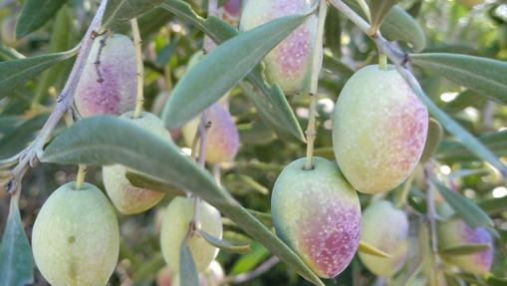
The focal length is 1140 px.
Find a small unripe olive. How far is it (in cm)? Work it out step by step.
Location: (378, 130)
Opposite edges: (376, 192), (380, 68)
Apparent size = √((380 - 376)² + (192 - 68)²) = 124 px
Real size ≈ 2.3 cm
Depth = focal length × real size / apparent size = 1140 × 2.3 / 124 = 21.1 cm
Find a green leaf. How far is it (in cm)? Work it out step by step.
Location: (224, 69)
Opposite edges: (163, 118), (305, 15)
Apparent size = √((305 - 163)² + (118 - 15)²) = 175 px
Real size ≈ 3.1 cm
Depth = focal length × real size / apparent size = 1140 × 3.1 / 175 = 20.2 cm
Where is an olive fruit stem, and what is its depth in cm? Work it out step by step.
Location: (139, 68)
Opposite edges: (136, 18), (139, 116)
Apparent size = √((139 - 136)² + (116 - 18)²) = 98 px
Real size ≈ 2.1 cm
Depth = focal length × real size / apparent size = 1140 × 2.1 / 98 = 24.4 cm
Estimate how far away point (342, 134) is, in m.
0.210
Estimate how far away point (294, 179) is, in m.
0.215
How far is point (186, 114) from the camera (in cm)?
18.8
